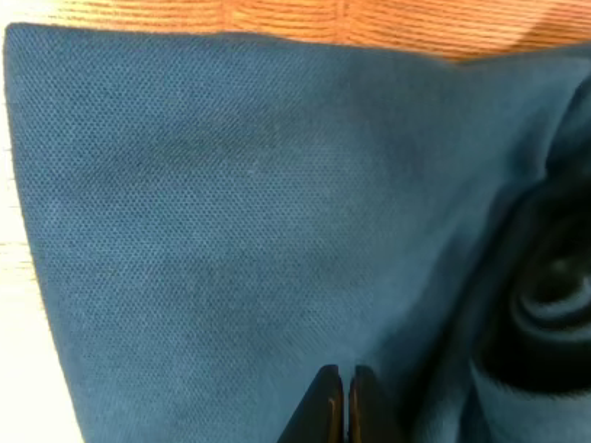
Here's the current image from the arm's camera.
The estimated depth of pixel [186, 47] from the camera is 13.3 cm.
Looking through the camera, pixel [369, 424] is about 6.8 cm away.
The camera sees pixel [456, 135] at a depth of 14.9 cm.
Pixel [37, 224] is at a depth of 14.1 cm.
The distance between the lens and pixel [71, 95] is 13.2 cm.
